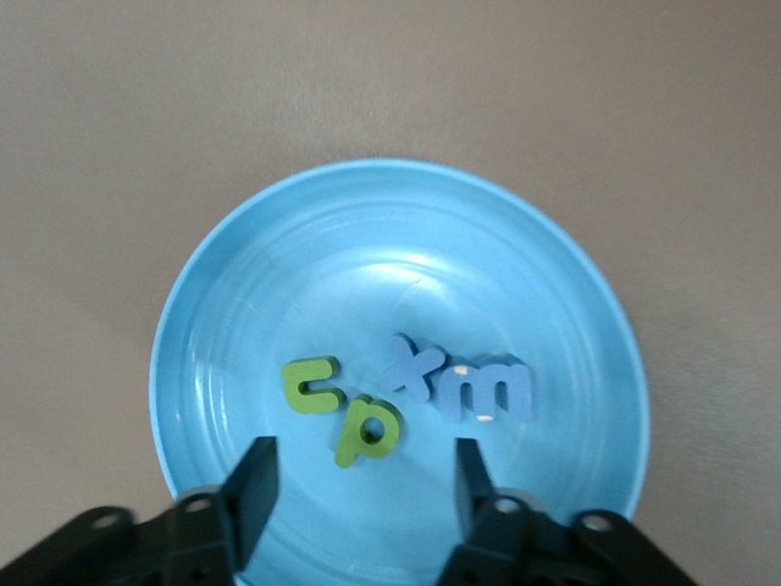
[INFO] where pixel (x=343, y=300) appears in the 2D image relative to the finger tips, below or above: above
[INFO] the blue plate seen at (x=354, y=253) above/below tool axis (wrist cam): 78mm up
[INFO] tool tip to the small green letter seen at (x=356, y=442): 38mm
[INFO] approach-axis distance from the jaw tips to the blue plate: 41mm
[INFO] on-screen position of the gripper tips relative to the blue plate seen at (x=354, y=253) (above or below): below
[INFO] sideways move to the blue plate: 6mm left
